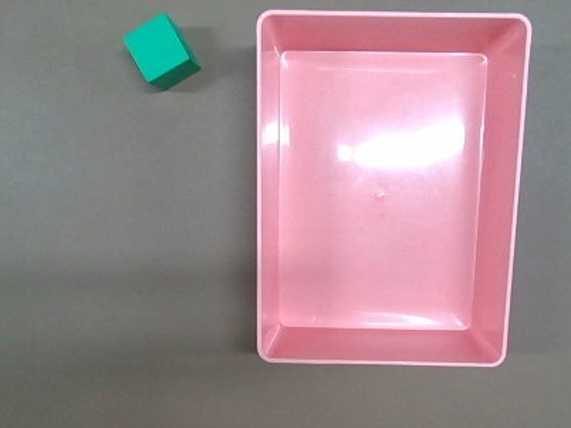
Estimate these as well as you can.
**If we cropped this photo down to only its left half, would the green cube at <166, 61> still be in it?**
yes

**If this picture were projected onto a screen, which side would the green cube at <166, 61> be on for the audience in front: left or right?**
left

